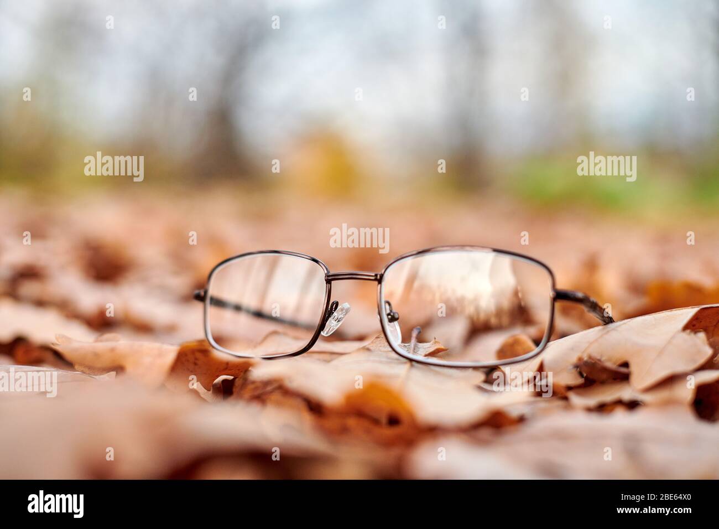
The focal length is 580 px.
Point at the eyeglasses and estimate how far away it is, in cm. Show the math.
Location: (407, 304)
Opposite edges: (194, 295), (611, 318)
Span in pixels = √((611 − 194)² + (318 − 295)²) = 418 px
Actual span ≈ 15.4 cm
Distance from the camera = focal length × actual span ÷ span in pixels = 580 × 15.4 ÷ 418 = 21.4 cm
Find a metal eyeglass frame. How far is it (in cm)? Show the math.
Location: (389, 315)
Opposite edges: (196, 297), (613, 320)
Span in pixels = √((613 − 196)² + (320 − 297)²) = 418 px
Actual span ≈ 14.9 cm
Distance from the camera = focal length × actual span ÷ span in pixels = 580 × 14.9 ÷ 418 = 20.7 cm
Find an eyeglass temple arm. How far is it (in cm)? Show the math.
Location: (246, 309)
Opposite edges: (192, 295), (314, 328)
Span in pixels = √((314 − 192)² + (328 − 295)²) = 126 px
Actual span ≈ 5.2 cm
Distance from the camera = focal length × actual span ÷ span in pixels = 580 × 5.2 ÷ 126 = 23.9 cm
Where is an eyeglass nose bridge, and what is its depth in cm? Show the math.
Location: (352, 276)
Opposite edges: (324, 276), (381, 276)
Span in pixels = 381 − 324 = 57 px
Actual span ≈ 2.2 cm
Distance from the camera = focal length × actual span ÷ span in pixels = 580 × 2.2 ÷ 57 = 22.4 cm
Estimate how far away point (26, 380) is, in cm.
16.5
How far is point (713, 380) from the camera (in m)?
0.137
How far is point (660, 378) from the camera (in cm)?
14.1
